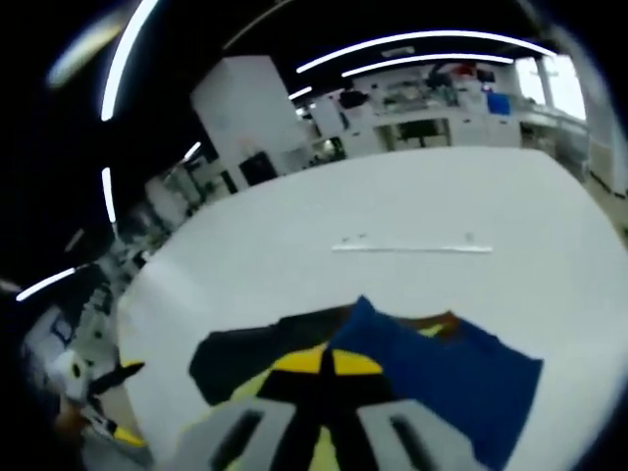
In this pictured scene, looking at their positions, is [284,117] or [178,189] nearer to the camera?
[284,117]

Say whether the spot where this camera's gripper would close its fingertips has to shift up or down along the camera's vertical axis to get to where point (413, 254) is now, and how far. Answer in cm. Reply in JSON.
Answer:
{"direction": "up", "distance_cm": 5.3}

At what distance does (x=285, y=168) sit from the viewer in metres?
2.711

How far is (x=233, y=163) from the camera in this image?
2818mm

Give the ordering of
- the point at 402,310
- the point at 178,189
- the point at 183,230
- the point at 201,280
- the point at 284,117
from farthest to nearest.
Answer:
the point at 178,189, the point at 284,117, the point at 183,230, the point at 201,280, the point at 402,310

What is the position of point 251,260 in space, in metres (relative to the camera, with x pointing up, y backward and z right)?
(-0.019, -0.495, -0.176)

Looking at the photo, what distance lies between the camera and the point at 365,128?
6.085 ft

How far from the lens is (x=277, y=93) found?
8.382 feet

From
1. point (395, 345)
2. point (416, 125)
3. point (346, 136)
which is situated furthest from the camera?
point (416, 125)

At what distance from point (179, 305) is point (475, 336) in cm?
66.4

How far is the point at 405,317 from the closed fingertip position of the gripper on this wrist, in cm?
14.0

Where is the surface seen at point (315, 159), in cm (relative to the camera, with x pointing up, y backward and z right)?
(137.7, -281.8, -10.0)

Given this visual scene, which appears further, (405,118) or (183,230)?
(405,118)

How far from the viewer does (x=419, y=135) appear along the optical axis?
2379 mm

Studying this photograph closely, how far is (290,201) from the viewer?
2.310ft

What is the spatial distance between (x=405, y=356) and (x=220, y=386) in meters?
0.263

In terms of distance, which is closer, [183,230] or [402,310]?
[402,310]

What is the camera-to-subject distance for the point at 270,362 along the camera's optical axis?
9.75 inches

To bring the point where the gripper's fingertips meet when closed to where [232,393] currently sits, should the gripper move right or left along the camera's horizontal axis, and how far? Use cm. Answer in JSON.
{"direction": "left", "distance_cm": 13.8}

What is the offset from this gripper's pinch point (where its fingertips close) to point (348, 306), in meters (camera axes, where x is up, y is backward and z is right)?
(-0.019, -0.149, 0.025)

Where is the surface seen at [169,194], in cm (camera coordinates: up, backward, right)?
(152.8, -416.1, -399.9)

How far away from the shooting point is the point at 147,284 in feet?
2.658

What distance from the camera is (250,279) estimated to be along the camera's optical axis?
0.432 meters

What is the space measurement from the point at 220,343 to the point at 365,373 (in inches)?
12.19

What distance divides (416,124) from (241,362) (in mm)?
3197

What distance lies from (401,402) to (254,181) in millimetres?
2799

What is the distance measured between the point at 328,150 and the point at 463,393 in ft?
10.613
